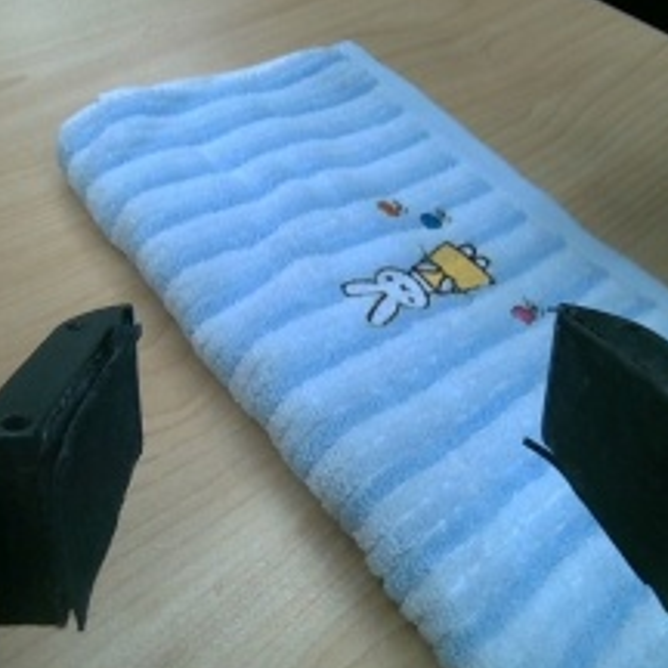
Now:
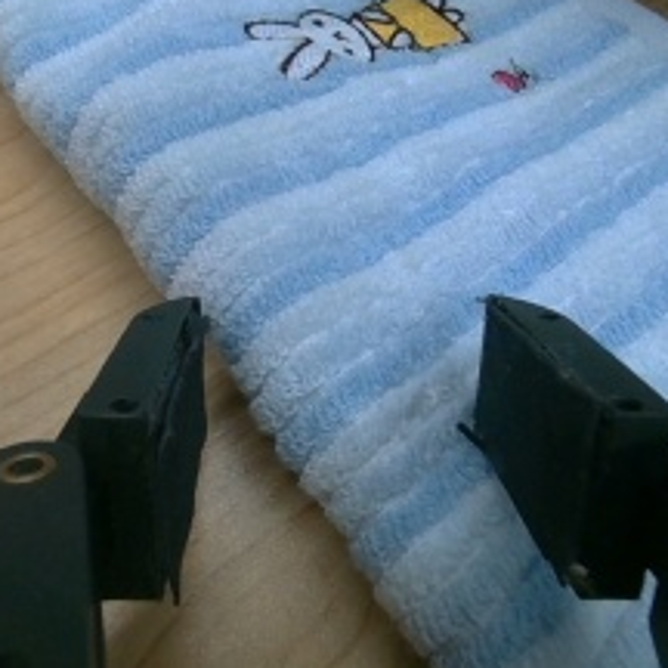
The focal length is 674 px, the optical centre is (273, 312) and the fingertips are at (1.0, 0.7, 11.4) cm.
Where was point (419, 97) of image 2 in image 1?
[461, 334]
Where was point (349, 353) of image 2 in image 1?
[430, 524]
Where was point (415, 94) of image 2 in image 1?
[459, 332]
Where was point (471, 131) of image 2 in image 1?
[498, 359]
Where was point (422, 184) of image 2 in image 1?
[467, 401]
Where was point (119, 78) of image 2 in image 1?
[267, 334]
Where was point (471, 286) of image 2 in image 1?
[505, 474]
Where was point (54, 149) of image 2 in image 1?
[220, 378]
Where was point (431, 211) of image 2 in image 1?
[474, 422]
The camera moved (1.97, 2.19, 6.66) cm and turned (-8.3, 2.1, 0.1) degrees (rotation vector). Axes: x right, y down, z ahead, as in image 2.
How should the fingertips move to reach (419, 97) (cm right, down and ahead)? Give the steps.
In image 1: (461, 334)
Lens distortion: small
Without the rotation = (461, 334) rotated by (8.3, -2.1, -0.1) degrees = (436, 236)
Shift in y = 236 - 97 = 139 px
Pixels from centre = 236 - 312 = -76 px
Depth = (focal length * move down - pixels from centre * move ahead) / shift = (674 * 2.19 - (-76) * 6.66) / 139 = (1476.06 - (-506.16)) / 139 = 1982.22 / 139 = 14.3 cm
Right of the camera = (x - centre x) * depth / focal length = (419 - 273) * 14.3 / 674 = 3.1 cm
Down from the camera = (y - centre y) * depth / focal length = (97 - 312) * 14.3 / 674 = -4.6 cm
From the fingertips = (right, down, depth) - fingertips = (3.1, -4.6, 14.3) - (1.0, 0.7, 11.4) = (2.1, -5.3, 2.9) cm
Would the fingertips close on that exact spot? no
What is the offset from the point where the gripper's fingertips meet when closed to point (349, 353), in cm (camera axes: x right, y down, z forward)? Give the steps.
In image 1: (430, 524)
Lens distortion: small
Without the rotation = (430, 524) rotated by (8.3, -2.1, -0.1) degrees = (400, 419)
Shift in y = 419 - 353 = 66 px
Pixels from centre = 419 - 312 = 107 px
Depth = (focal length * move down - pixels from centre * move ahead) / shift = (674 * 2.19 - 107 * 6.66) / 66 = (1476.06 - 712.62) / 66 = 763.44 / 66 = 11.6 cm
Right of the camera = (x - centre x) * depth / focal length = (349 - 273) * 11.6 / 674 = 1.3 cm
Down from the camera = (y - centre y) * depth / focal length = (353 - 312) * 11.6 / 674 = 0.7 cm
From the fingertips = (right, down, depth) - fingertips = (1.3, 0.7, 11.6) - (1.0, 0.7, 11.4) = (0.3, 0.0, 0.2) cm
Would the fingertips close on that exact spot? yes
